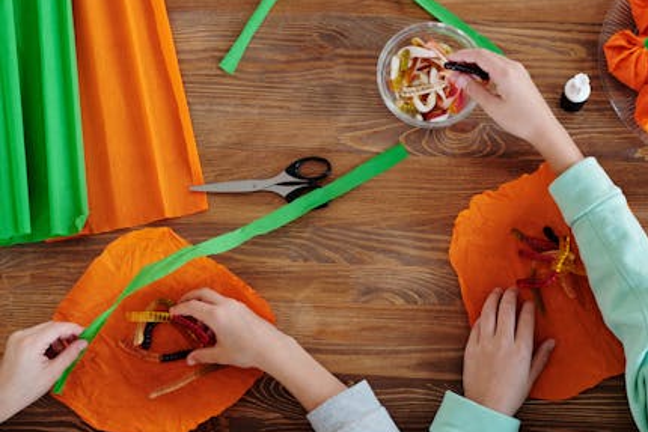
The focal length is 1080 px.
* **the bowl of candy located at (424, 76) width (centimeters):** 12
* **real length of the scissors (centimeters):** 17
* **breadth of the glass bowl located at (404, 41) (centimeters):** 12
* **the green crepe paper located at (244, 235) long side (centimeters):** 49
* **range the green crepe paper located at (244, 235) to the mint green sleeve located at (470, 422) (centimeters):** 33
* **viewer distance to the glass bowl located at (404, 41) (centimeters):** 129
